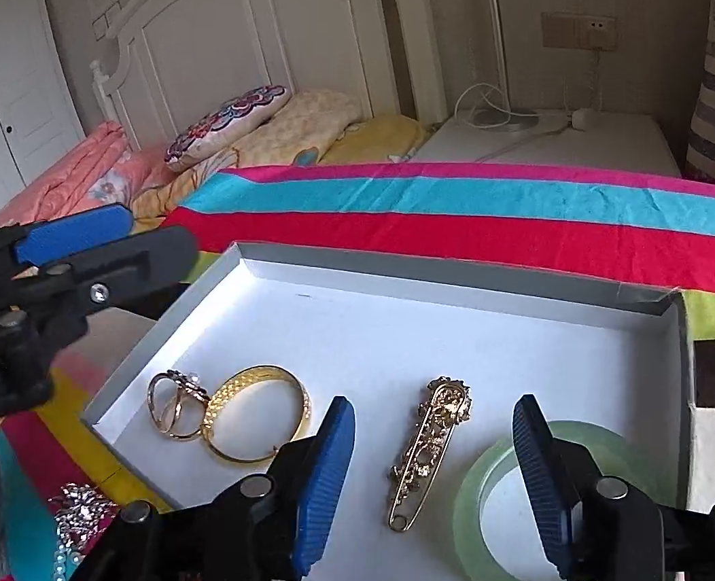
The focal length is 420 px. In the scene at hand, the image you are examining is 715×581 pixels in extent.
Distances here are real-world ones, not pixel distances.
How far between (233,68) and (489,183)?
45.66 inches

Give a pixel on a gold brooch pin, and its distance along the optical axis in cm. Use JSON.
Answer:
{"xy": [431, 452], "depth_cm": 16.4}

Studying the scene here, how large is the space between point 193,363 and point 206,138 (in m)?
0.81

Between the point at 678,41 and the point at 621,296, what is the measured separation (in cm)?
92.2

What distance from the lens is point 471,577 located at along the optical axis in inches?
4.61

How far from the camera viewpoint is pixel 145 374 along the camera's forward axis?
0.805ft

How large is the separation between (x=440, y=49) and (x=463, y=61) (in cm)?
6.7

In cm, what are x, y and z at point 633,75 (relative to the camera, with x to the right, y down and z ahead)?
(61.3, -52.0, 72.4)

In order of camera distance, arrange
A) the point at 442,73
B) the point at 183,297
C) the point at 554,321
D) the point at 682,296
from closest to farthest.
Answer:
1. the point at 682,296
2. the point at 554,321
3. the point at 183,297
4. the point at 442,73

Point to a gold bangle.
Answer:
[258,412]

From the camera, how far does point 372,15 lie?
900mm

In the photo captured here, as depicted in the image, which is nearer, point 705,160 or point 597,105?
point 705,160

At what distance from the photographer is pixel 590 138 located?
2.312 ft

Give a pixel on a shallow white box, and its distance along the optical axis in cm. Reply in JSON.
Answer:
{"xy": [669, 309], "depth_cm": 16.0}

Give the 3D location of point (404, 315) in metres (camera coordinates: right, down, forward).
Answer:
(0.027, 0.014, 0.239)

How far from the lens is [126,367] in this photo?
0.23 metres

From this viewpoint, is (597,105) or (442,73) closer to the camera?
(597,105)

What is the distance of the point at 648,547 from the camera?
0.154 ft

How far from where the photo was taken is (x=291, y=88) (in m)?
1.14

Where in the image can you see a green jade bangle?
(493,543)

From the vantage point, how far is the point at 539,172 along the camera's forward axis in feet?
1.11
